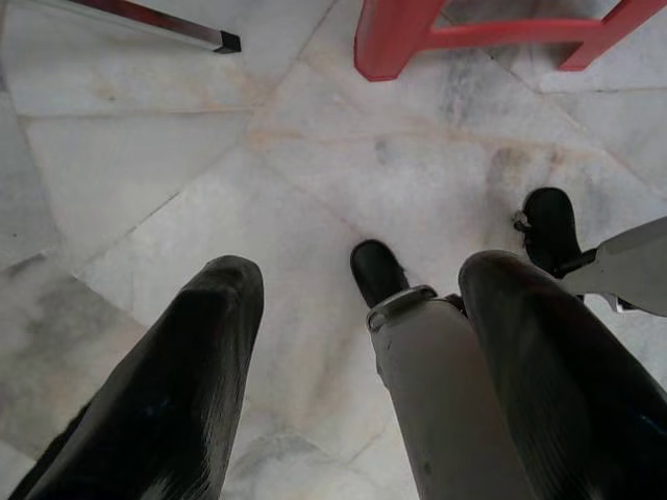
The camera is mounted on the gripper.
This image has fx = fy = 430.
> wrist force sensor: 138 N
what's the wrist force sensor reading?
the wrist force sensor reads 138 N.
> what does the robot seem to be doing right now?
it seems to be holding its open gripper above the floor without gripping anything.
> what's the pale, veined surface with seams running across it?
a marble floor
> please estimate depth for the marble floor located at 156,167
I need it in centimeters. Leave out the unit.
63.0
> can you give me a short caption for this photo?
a black gripper points down at a pale stone floor, with grey parts with black ends and red legs nearby.
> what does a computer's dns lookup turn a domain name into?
an ip address
